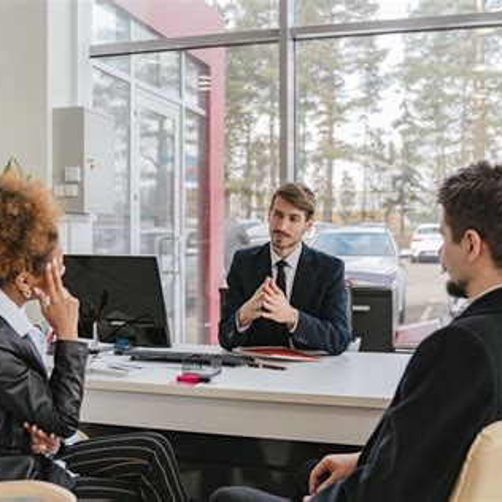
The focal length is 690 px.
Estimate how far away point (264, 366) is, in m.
2.554
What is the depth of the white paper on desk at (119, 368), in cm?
251.6
